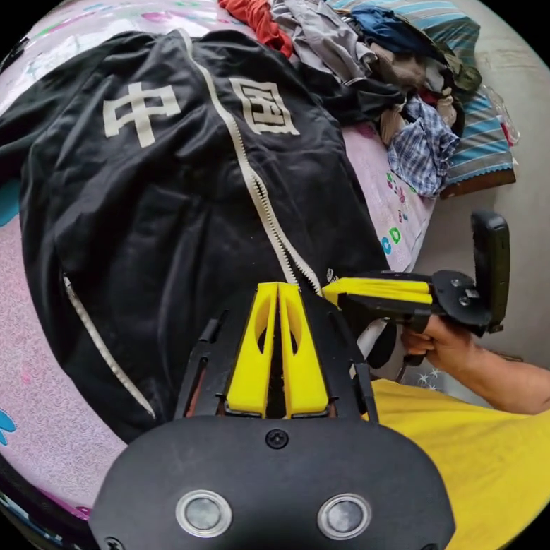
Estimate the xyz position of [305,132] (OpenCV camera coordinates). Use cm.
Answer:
(5.2, -24.4, 29.1)

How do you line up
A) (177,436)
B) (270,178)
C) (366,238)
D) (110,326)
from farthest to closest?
(366,238)
(270,178)
(110,326)
(177,436)

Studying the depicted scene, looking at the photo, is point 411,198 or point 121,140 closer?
point 121,140

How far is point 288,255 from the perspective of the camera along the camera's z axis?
22.5 centimetres

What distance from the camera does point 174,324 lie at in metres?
0.17

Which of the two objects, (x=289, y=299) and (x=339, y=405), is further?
(x=289, y=299)

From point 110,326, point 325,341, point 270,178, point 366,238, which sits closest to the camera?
point 325,341

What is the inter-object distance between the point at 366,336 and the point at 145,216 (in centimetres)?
38.9

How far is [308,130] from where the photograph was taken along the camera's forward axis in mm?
294

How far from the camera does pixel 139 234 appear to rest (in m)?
0.16

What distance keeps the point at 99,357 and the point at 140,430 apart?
3.44 inches

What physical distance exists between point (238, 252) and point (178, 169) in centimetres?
10.8

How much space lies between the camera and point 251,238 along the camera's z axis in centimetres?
20.6

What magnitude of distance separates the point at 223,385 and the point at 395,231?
535mm

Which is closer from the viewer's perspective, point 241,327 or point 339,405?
point 339,405

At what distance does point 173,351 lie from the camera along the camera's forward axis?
0.17 metres

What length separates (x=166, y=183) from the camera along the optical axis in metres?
0.17

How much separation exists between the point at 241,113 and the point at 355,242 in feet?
0.87

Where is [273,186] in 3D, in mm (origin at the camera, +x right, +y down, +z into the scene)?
(-2, -111, 235)

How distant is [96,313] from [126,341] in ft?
0.12

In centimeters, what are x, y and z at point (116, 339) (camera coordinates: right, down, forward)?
(-14.5, 5.7, 14.0)

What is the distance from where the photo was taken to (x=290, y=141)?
0.907 feet

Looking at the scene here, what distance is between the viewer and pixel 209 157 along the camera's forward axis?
18.9cm
